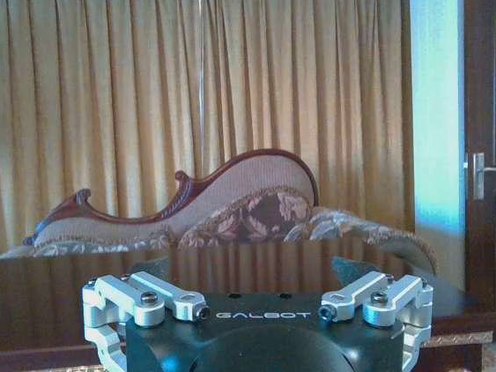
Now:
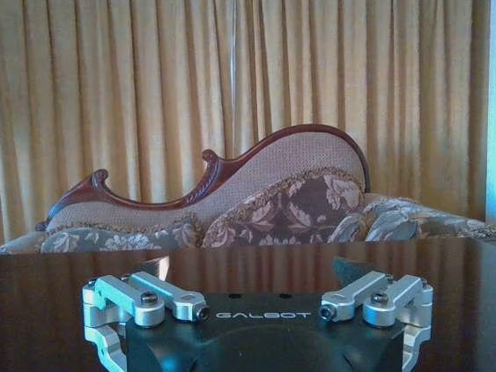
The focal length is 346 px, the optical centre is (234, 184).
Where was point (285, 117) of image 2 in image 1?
[247, 140]
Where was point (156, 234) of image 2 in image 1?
[135, 245]
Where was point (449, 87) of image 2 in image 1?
[386, 115]
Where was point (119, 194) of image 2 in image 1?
[100, 210]
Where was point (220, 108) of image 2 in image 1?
[190, 133]
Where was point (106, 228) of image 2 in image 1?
[90, 241]
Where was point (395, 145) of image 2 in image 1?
[343, 164]
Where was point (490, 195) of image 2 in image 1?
[417, 206]
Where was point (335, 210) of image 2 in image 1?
[286, 221]
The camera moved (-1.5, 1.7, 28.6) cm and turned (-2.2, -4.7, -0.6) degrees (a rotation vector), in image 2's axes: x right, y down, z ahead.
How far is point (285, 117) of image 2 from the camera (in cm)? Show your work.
Match in image 1: (247, 140)
Lens distortion: small
Corrected for the turn = (247, 140) rotated by (2.2, 4.7, 0.6) degrees = (276, 126)
Disparity in x = 276 - 285 = -9 px, too small to triangulate
Depth by eye ≈ 230.0 cm
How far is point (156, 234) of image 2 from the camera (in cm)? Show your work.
Match in image 1: (135, 245)
Lens distortion: small
Corrected for the turn = (135, 245) rotated by (2.2, 4.7, 0.6) degrees = (165, 229)
Disparity in x = 165 - 156 = 9 px, too small to triangulate
Depth by eye ≈ 153.8 cm
